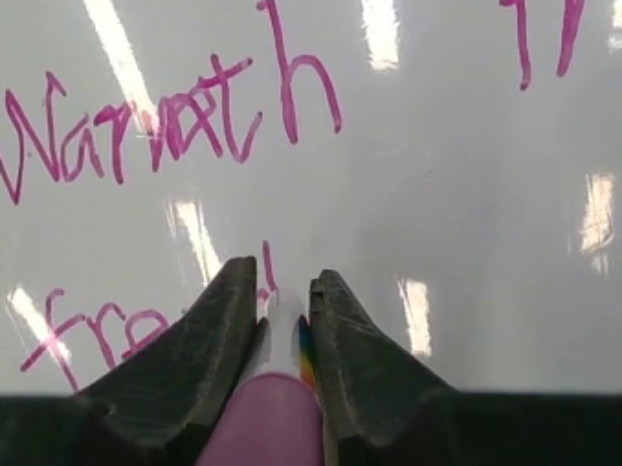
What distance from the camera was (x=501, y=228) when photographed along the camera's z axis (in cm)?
21.0

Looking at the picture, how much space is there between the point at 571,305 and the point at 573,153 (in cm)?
4.4

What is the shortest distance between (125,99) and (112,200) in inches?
1.36

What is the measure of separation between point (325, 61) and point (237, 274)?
95 millimetres

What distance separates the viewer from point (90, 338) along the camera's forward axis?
256mm

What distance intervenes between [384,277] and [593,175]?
6.7 cm

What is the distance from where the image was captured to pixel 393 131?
213 mm

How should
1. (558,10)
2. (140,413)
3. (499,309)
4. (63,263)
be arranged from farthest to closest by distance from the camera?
(63,263)
(499,309)
(558,10)
(140,413)

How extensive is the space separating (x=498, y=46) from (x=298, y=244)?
8.4cm

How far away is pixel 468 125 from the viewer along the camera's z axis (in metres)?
0.207

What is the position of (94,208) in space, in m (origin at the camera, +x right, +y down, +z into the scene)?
(-0.074, -0.009, 0.244)

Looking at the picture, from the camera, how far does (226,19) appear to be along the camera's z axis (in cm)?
21.8

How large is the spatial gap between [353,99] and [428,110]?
2.3cm

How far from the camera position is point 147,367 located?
0.091 m

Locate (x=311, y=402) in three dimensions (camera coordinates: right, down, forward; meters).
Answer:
(0.000, 0.021, 0.091)

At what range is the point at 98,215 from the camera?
0.245 metres

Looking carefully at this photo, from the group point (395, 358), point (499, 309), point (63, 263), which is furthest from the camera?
point (63, 263)

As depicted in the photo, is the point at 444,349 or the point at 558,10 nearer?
the point at 558,10

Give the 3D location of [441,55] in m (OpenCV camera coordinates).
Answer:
(0.037, -0.051, 0.205)

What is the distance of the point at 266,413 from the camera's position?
8.2 cm

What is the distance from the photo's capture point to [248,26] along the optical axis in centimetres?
21.7

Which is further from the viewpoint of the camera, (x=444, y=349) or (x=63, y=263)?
(x=63, y=263)

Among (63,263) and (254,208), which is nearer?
(254,208)
